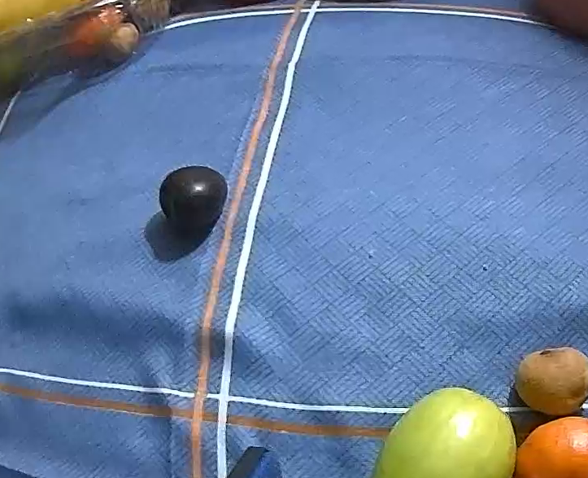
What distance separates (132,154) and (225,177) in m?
0.058

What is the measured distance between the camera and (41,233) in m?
0.233

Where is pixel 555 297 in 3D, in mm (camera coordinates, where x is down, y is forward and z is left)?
(20, 166, -96)

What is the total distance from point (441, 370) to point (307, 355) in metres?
0.048

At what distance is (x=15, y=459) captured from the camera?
177 millimetres

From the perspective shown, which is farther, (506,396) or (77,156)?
(77,156)

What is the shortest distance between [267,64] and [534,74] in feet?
0.462

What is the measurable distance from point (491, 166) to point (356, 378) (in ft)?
0.354

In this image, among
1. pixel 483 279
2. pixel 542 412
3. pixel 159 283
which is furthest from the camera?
pixel 159 283

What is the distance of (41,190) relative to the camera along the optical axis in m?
0.250

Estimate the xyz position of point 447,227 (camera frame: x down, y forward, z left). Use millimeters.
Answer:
(-5, 191, -60)

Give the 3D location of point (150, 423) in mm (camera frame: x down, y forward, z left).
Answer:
(65, 174, 57)

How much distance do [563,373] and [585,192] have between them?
0.092 meters

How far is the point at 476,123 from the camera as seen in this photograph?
0.216 meters

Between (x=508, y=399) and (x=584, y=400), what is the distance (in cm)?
2.7

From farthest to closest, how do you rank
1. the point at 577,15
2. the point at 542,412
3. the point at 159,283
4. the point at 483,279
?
the point at 577,15 > the point at 159,283 > the point at 483,279 > the point at 542,412

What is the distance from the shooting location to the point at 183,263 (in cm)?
20.6

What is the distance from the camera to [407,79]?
0.780ft

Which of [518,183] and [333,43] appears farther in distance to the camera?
[333,43]

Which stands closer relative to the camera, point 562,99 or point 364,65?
point 562,99

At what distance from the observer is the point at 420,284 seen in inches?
7.12

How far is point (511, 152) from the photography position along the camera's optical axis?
0.204 metres

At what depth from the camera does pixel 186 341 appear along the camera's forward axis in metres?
0.187
